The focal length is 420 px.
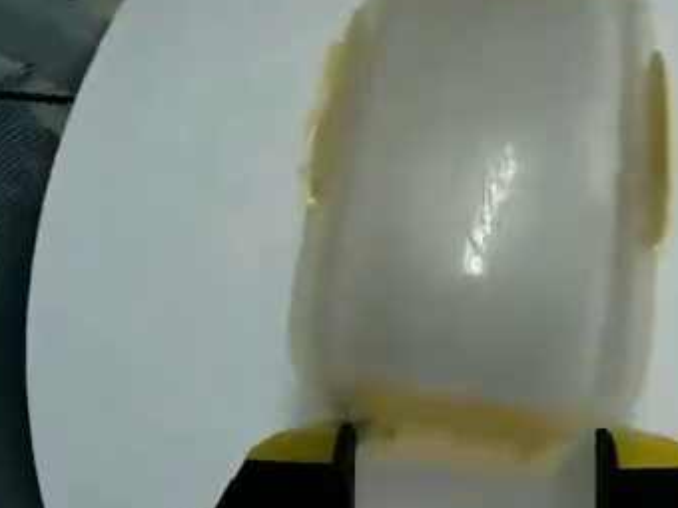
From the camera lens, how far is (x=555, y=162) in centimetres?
11.8

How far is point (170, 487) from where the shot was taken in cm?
14.6

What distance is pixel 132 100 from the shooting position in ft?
0.57

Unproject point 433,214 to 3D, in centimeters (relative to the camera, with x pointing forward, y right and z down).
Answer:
(12.7, 2.9, -1.2)

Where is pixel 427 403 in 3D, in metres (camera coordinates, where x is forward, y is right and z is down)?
(0.121, 0.025, 0.046)

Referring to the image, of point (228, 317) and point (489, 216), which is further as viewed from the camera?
point (228, 317)

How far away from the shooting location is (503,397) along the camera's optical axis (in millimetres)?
115

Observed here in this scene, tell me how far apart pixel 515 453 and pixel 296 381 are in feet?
0.24

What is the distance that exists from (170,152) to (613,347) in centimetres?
17.7

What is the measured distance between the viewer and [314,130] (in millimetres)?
144

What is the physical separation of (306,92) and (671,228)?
0.14m

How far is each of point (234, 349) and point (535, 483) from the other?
0.11m

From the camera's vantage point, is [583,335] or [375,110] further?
[375,110]

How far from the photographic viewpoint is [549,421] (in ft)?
0.36

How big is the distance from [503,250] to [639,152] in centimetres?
6.0

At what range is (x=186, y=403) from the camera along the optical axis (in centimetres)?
14.6

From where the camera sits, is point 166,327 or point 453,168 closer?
point 453,168

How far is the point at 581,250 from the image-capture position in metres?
0.11

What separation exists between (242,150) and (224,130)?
1.3cm

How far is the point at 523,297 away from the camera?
11.6 cm

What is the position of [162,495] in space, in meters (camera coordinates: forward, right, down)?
(0.147, -0.082, 0.098)
